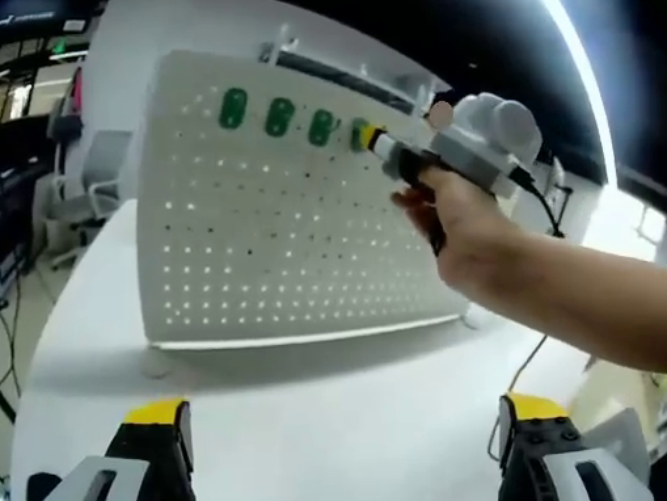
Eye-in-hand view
The estimated distance from the white pegboard at (x=273, y=226) to the table at (x=312, y=436) is twenty-six centimetres.
The distance between the lens and the white pegboard at (x=273, y=226) is thirty-three centimetres.
The distance between the camera and the table at (x=312, y=436) comes out to twenty-seven centimetres.
The direct distance between the spot at pixel (x=488, y=194) and the spot at pixel (x=545, y=377) works out to fifty-eight centimetres.
The depth of the spot at pixel (x=545, y=377) is forty-seven centimetres.
The spot at pixel (x=203, y=131) is at a depth of twenty-five centimetres.
